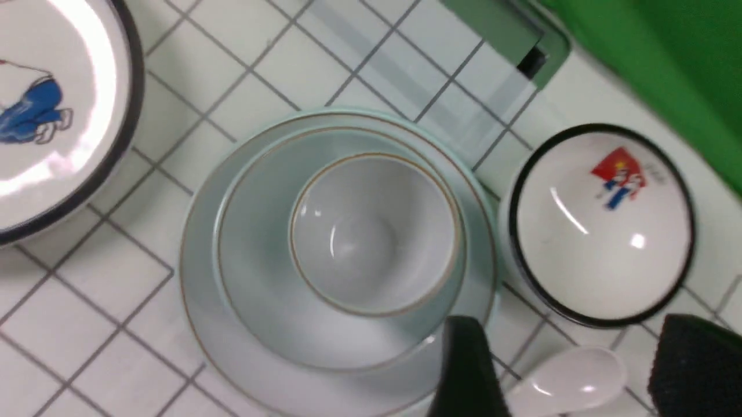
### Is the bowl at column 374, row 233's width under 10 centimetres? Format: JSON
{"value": true}

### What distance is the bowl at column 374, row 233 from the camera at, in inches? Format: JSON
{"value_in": 11.9}

